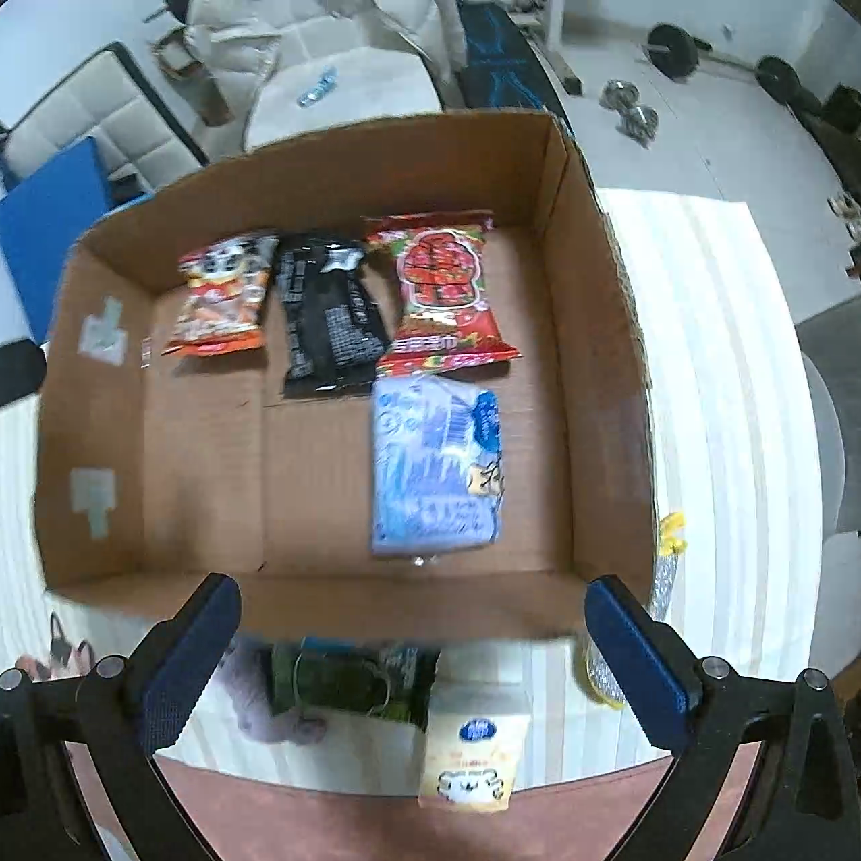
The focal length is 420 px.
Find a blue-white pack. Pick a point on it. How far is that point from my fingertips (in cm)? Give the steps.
Where the fingertips would meet: pixel (417, 574), depth ~ 12.9 cm
Blue-white pack: pixel (438, 482), depth ~ 22.3 cm
Forward = object depth - fingertip depth = 22.3 - 12.9 = 9.4 cm
Right of the fingertips ~ 1.2 cm
Down from the fingertips ~ -2.4 cm
Straight-line distance = sqrt(forward**2 + right**2 + down**2) = sqrt(9.4**2 + 1.2**2 + (-2.4)**2) = 9.8 cm
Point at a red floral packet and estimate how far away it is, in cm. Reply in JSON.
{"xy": [446, 330], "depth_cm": 23.5}
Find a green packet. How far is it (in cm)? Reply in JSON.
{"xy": [389, 680], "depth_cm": 23.3}
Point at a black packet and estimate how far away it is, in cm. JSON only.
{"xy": [337, 339], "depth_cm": 25.7}
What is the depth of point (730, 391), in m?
0.245
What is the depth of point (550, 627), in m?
0.147
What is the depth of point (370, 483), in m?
0.267
